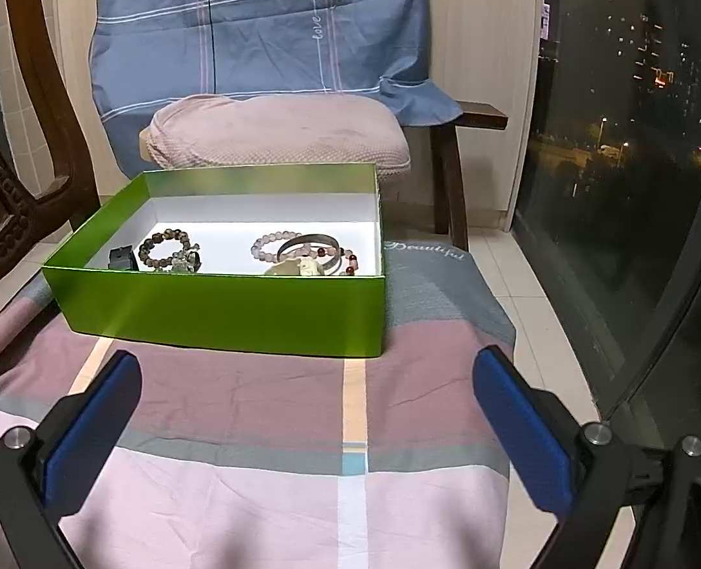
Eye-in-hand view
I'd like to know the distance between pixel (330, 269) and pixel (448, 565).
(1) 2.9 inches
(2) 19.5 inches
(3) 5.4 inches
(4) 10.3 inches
4
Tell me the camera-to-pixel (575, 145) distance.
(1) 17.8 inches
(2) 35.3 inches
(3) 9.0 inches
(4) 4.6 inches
2
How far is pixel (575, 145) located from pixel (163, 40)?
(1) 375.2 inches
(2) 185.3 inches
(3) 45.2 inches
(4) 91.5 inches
3
